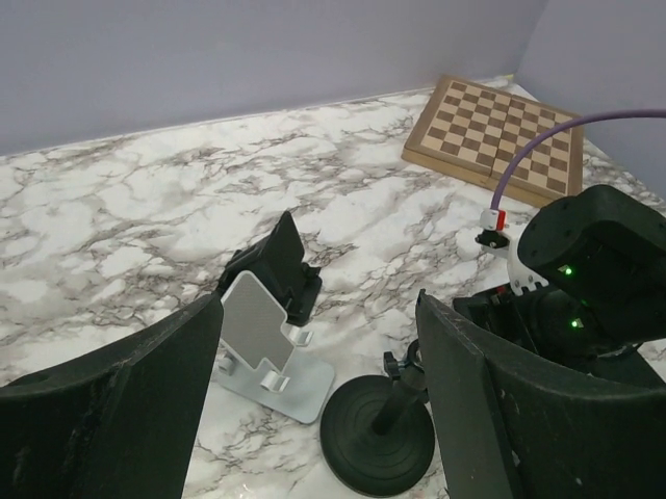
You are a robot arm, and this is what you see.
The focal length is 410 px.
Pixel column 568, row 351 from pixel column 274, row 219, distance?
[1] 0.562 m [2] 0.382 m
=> 2
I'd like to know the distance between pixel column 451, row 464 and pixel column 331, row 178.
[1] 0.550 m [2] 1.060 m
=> 1
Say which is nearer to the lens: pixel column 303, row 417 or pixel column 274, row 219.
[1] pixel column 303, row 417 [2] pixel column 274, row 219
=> 1
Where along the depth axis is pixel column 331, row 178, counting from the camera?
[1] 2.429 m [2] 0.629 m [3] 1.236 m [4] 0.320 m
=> 2
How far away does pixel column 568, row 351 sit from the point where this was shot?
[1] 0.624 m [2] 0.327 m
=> 2
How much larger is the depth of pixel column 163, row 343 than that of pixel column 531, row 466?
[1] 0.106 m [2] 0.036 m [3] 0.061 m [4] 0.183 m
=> 2
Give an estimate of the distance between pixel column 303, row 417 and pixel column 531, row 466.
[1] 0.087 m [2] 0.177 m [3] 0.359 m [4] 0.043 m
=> 3
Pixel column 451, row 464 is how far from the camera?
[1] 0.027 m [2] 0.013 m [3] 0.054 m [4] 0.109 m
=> 4
